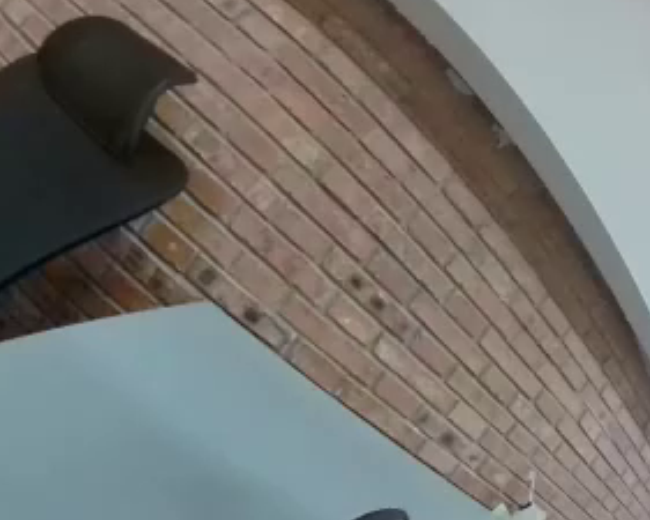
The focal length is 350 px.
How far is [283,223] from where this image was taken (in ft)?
2.360

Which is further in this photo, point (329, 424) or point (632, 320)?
point (632, 320)

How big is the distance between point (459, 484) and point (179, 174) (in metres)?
0.861

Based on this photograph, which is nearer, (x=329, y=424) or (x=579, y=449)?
(x=329, y=424)

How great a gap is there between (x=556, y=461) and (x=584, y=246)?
0.622 metres

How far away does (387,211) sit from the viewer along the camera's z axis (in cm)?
73.2

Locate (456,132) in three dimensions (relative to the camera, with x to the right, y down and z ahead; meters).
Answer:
(0.266, -0.291, 0.757)

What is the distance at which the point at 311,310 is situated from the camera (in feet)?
2.318

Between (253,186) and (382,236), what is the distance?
0.265 m

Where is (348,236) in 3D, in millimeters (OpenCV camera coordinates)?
(44, -46, 723)

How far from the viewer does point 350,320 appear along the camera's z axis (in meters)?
0.709

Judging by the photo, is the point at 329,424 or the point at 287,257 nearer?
the point at 329,424

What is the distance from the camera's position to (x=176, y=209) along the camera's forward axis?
2.336 feet

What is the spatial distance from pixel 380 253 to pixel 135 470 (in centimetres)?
59.9

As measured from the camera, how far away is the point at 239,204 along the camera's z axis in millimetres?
719

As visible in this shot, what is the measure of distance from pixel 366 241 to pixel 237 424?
1.548ft

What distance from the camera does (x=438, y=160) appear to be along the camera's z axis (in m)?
0.750

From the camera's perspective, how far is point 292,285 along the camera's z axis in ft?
2.327

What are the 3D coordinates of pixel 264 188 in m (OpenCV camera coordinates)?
(-0.114, -0.136, 0.723)

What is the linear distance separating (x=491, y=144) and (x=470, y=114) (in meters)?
0.081

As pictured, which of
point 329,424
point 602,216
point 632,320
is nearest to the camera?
point 329,424

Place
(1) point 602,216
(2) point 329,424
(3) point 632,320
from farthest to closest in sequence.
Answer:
(3) point 632,320 → (1) point 602,216 → (2) point 329,424

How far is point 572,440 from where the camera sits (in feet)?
2.360
